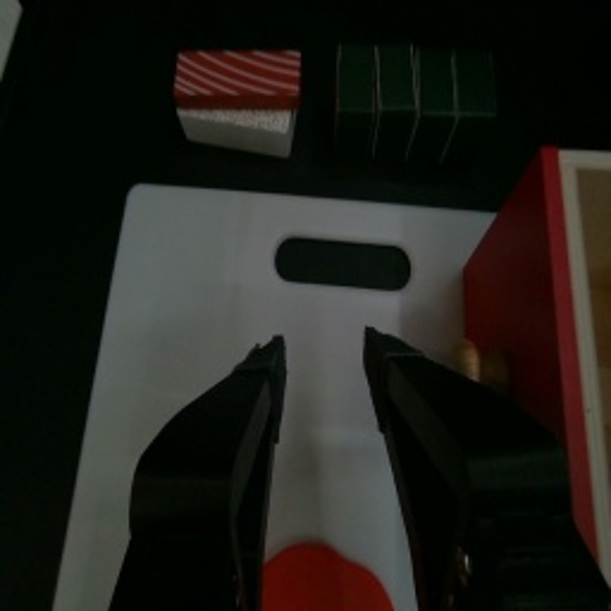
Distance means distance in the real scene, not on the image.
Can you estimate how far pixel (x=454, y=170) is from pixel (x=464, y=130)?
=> Roughly 23 mm in a straight line.
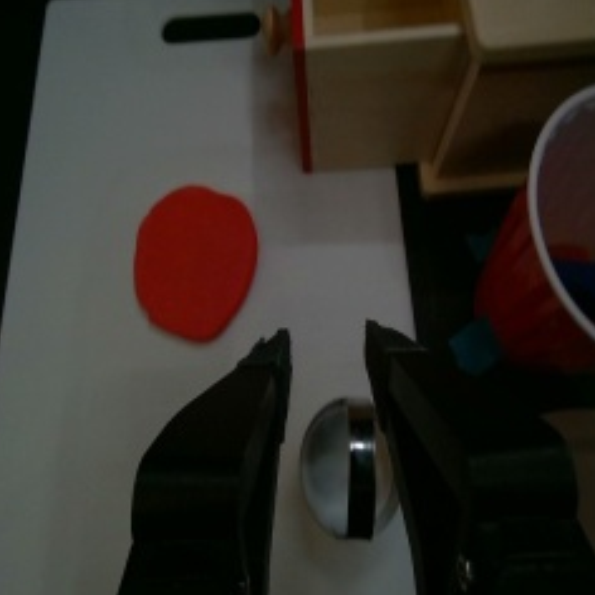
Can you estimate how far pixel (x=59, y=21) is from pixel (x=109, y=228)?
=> Roughly 156 mm in a straight line.
